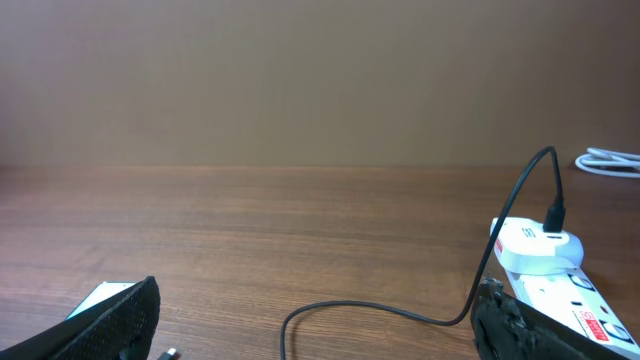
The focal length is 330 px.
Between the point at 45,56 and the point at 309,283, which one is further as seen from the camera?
the point at 45,56

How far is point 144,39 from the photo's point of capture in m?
0.603

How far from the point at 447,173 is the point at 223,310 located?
435mm

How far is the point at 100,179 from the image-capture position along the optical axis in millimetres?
678

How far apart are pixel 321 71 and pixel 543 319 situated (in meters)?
0.552

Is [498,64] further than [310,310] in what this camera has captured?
Yes

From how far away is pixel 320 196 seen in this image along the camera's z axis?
21.21 inches

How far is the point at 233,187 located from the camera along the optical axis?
592 millimetres

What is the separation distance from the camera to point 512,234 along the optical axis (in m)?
0.318

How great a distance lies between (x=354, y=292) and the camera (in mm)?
342

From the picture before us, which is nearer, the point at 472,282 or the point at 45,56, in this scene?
the point at 472,282

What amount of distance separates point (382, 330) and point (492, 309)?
0.237 m

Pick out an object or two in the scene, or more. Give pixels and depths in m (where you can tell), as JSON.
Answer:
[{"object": "cable", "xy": [414, 316]}, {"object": "socket", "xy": [545, 262], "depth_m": 0.300}]

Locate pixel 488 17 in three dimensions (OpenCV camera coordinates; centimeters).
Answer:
(26.4, -24.9, 49.4)

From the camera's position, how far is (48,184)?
679 millimetres

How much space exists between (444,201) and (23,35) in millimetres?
858

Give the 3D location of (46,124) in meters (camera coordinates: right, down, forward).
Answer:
(-0.617, -0.125, 0.732)

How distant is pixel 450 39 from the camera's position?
516 millimetres
